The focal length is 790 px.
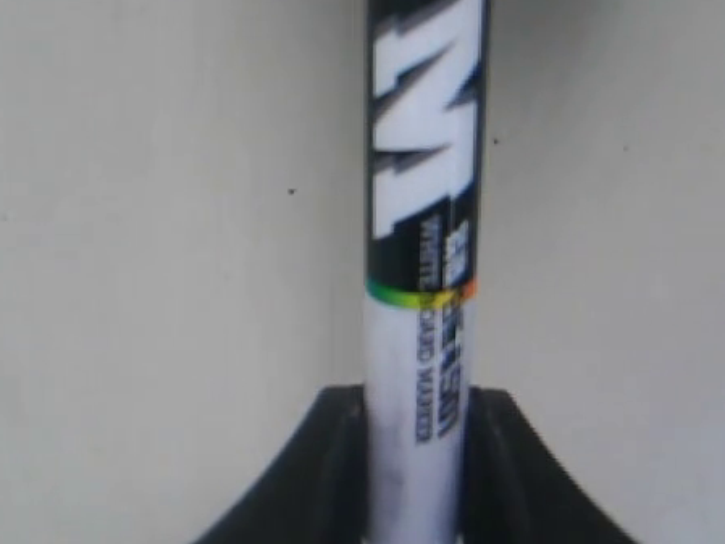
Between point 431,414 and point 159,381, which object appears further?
point 159,381

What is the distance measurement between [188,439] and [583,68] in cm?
12.3

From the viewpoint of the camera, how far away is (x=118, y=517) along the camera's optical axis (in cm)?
20.9

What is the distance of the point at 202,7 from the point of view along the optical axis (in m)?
0.132

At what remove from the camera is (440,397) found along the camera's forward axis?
0.341ft

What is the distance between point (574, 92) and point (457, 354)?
0.209ft

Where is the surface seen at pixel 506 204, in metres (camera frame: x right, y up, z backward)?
(0.029, 0.014, -0.156)

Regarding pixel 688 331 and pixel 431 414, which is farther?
pixel 688 331

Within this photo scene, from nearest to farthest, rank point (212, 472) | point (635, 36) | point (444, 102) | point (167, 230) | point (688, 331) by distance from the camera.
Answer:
point (444, 102) < point (635, 36) < point (167, 230) < point (688, 331) < point (212, 472)

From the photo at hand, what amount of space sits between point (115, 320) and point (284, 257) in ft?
0.127

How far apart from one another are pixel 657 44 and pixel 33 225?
120mm

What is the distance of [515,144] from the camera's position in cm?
14.8

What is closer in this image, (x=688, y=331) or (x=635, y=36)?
(x=635, y=36)

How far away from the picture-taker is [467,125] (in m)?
0.090

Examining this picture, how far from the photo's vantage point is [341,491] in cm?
8.9

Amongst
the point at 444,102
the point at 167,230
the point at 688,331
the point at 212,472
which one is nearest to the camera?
the point at 444,102

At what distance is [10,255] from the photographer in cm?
16.1

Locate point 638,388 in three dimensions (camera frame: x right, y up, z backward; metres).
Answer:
(0.066, -0.028, -0.189)

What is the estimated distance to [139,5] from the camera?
13.2cm

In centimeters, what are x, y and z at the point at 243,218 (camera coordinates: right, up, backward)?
(-2.3, 1.0, -15.7)

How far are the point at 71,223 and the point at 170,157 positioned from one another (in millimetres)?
25

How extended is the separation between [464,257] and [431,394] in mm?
19

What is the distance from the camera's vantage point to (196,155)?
0.148m
